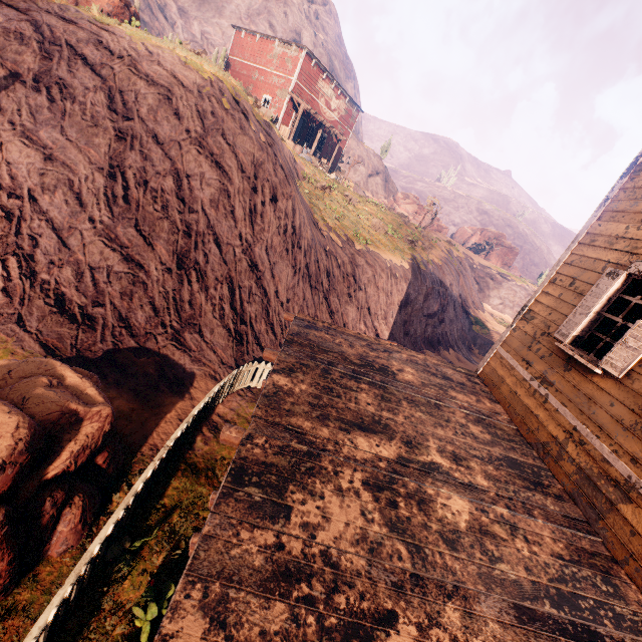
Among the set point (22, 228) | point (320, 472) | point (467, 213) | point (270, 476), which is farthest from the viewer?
point (467, 213)

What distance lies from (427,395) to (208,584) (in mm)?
4430

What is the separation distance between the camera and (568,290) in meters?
6.00

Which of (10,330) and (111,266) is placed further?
(111,266)

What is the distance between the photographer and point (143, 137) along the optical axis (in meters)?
10.3

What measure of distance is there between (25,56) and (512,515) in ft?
53.1

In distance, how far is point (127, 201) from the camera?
973 centimetres

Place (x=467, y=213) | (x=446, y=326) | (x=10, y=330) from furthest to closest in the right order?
1. (x=467, y=213)
2. (x=446, y=326)
3. (x=10, y=330)

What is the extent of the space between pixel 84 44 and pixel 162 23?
46.7 meters

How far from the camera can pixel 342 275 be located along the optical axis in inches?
610

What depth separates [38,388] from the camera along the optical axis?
17.0 ft

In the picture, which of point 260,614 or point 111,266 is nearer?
point 260,614

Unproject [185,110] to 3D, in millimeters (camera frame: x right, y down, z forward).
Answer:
(-4641, -7176, 10961)

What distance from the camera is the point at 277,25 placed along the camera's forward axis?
51781mm

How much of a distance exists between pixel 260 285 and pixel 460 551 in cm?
1024

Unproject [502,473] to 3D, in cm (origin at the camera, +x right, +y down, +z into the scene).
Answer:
(245, 207, 434)

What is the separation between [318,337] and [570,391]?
14.0 ft

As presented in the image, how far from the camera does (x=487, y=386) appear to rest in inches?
273

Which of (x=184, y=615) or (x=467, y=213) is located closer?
(x=184, y=615)

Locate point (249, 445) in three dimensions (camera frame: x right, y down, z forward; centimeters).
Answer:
(-76, 132, 340)

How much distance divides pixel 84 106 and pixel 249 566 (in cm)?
1313

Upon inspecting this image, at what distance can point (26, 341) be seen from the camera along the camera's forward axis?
25.4 ft

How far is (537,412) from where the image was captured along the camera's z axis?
215 inches
